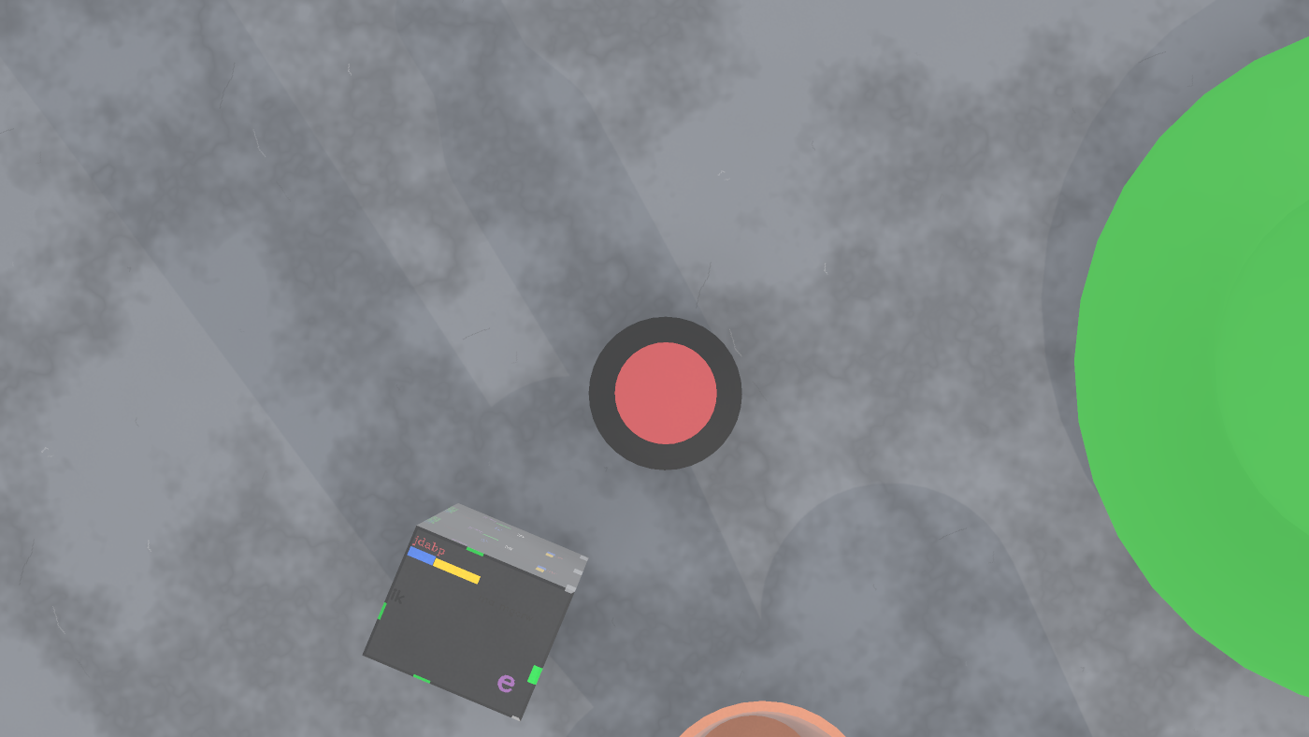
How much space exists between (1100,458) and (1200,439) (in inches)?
1.45

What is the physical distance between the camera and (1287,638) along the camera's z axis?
103.1cm

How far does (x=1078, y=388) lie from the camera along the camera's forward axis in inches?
40.46

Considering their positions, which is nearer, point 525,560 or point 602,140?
point 525,560

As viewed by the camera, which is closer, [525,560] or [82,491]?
[525,560]

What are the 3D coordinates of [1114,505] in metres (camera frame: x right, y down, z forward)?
(0.148, 0.044, 1.027)

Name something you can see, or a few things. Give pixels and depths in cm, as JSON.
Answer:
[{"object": "bottle", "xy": [665, 393], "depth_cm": 94.2}]

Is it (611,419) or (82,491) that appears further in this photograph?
(82,491)

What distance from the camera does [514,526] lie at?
1.047 metres

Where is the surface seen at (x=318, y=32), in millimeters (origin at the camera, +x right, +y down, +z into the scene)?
(-110, -110, 1048)

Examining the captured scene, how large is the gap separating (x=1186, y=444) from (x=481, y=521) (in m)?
0.231

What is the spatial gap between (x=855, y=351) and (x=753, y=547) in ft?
0.238

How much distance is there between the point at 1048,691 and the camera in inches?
41.20

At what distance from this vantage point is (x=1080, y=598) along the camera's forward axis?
3.434 feet

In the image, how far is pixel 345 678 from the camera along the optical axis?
104.6 centimetres

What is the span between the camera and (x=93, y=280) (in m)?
1.048

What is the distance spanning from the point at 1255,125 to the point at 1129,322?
2.97 inches

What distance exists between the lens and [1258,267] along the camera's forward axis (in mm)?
1044
